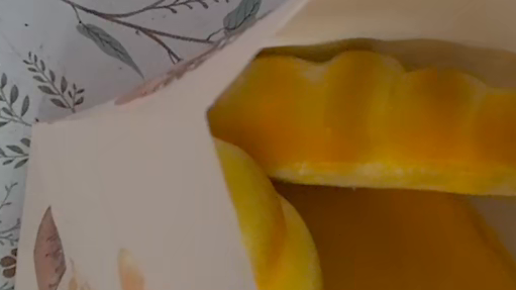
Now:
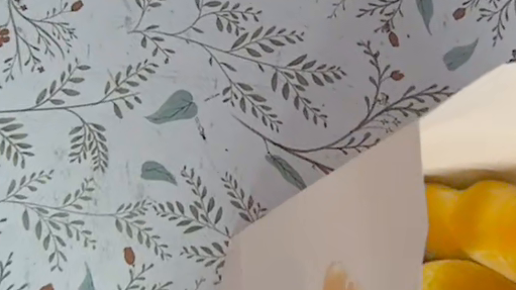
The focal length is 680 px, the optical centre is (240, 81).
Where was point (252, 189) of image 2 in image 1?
[64, 69]
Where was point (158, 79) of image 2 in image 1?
out of view
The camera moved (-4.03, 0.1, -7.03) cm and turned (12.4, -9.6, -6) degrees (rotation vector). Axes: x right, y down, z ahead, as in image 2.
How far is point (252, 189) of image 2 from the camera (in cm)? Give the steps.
Match in image 1: (64, 69)
Lens distortion: small, but non-square pixels can throw off triangulation
Estimated depth ≈ 41.9 cm
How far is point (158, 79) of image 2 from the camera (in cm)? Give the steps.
Match in image 1: out of view, so can't triangulate
Estimated depth ≈ 43.0 cm
